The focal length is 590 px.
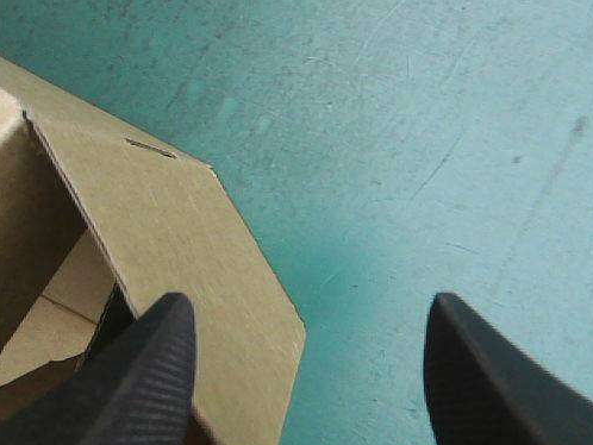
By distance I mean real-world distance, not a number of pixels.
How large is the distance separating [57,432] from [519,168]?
0.28 m

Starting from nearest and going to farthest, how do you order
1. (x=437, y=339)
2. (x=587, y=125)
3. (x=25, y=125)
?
1. (x=437, y=339)
2. (x=25, y=125)
3. (x=587, y=125)

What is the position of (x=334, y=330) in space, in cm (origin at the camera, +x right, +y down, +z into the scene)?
(2.0, 5.6, 31.2)

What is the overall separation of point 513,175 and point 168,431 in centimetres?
25.2

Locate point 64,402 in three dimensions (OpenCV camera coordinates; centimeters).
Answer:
(-3.1, 2.4, 8.1)

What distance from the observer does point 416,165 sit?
12.21 inches

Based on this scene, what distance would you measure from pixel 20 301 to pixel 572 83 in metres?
0.28

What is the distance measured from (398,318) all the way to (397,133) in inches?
3.82

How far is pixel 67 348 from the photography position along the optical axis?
31.1 centimetres

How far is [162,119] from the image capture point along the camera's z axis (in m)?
0.31

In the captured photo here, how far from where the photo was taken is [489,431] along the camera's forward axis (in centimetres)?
8.8

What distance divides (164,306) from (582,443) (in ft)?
0.23

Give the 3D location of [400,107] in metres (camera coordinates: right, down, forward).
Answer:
(0.056, -0.061, 0.310)

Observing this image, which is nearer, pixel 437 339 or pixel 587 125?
pixel 437 339

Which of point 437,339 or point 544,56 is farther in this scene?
point 544,56

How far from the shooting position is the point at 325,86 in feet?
1.02

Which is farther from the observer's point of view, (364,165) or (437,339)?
(364,165)

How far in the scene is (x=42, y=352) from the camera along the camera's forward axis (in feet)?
1.02

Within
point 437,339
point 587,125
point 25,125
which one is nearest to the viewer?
point 437,339

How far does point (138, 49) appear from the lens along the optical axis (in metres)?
0.31

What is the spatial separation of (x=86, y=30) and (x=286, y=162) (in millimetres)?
130

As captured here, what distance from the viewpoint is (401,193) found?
0.31 metres

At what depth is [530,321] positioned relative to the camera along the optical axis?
310mm
